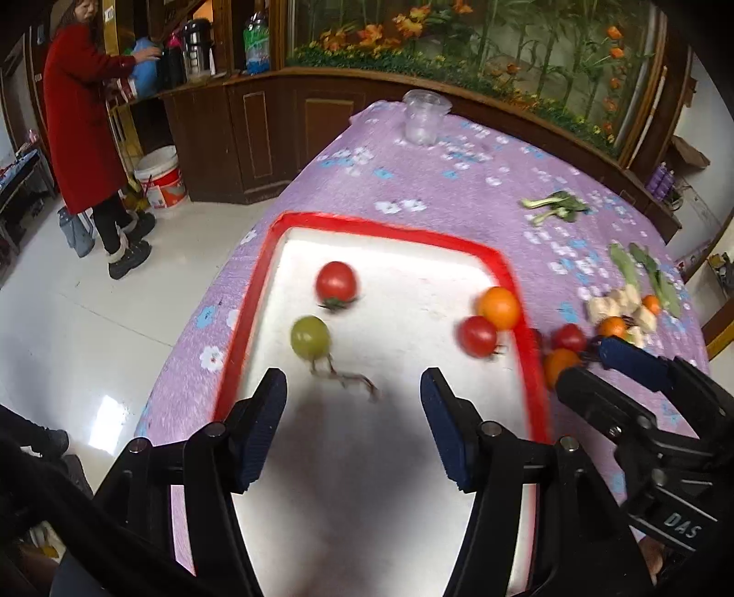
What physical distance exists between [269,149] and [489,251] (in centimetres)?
140.7

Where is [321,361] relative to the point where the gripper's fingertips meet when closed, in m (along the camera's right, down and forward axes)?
(-0.020, 0.005, 0.052)

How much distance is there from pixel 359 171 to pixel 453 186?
12.8 centimetres

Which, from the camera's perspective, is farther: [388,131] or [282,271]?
[388,131]

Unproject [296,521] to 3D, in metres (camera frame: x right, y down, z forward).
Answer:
(-0.032, 0.126, 0.123)

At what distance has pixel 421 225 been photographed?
29.0cm

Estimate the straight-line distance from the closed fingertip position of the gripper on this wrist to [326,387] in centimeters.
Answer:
5.0

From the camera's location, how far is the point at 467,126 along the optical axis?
0.509 metres

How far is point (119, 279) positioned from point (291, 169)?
3.726ft

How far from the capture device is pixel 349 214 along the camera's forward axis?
28.4cm

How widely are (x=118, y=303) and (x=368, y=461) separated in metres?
1.486

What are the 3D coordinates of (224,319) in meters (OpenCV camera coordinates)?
(-0.097, 0.014, 0.198)

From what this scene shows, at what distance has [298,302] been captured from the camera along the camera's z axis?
20.7 cm

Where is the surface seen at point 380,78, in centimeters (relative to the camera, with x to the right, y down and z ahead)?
(12.0, -93.3, 91.6)

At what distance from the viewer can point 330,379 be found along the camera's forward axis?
17.7cm

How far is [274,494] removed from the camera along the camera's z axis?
131 millimetres

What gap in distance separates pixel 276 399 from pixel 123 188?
88.17 inches

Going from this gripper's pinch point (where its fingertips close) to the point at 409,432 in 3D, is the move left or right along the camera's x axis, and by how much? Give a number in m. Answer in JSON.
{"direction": "right", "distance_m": 0.036}

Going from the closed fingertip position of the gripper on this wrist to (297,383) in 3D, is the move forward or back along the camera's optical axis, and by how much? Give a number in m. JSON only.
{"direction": "forward", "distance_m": 0.042}

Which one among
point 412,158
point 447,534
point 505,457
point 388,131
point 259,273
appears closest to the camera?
point 505,457

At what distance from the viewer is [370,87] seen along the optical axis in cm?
97.2

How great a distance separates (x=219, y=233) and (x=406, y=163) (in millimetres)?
1259

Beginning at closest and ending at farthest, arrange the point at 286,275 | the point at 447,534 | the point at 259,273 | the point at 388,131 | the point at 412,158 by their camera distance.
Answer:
the point at 447,534 < the point at 259,273 < the point at 286,275 < the point at 412,158 < the point at 388,131

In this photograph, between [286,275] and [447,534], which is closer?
[447,534]

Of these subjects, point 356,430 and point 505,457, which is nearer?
point 505,457

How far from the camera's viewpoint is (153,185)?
1.271 metres

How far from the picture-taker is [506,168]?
41.0 centimetres
